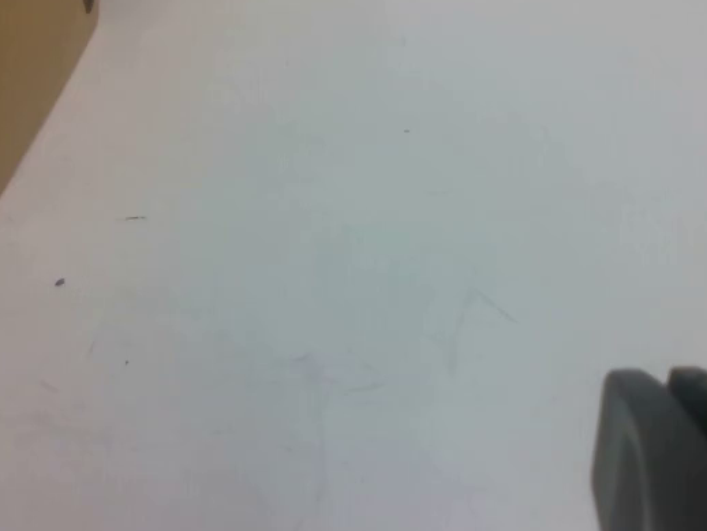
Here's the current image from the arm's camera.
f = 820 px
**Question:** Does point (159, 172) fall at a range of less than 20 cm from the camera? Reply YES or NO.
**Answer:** NO

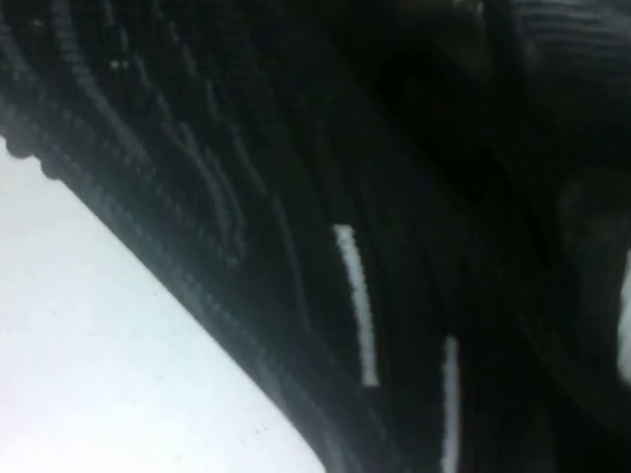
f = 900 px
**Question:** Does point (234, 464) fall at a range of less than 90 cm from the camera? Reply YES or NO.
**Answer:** YES

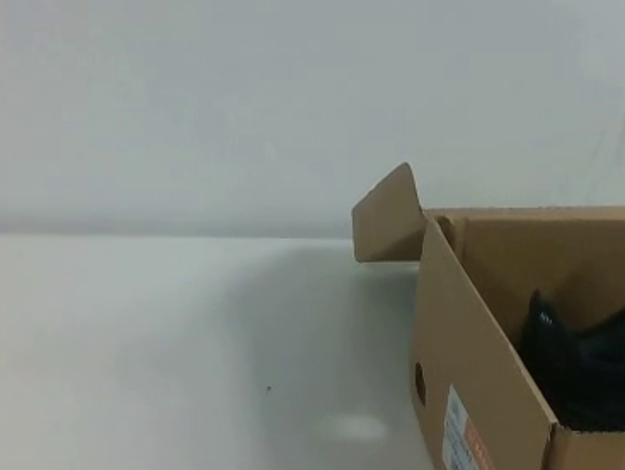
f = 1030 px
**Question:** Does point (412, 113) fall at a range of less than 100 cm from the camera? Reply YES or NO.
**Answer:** YES

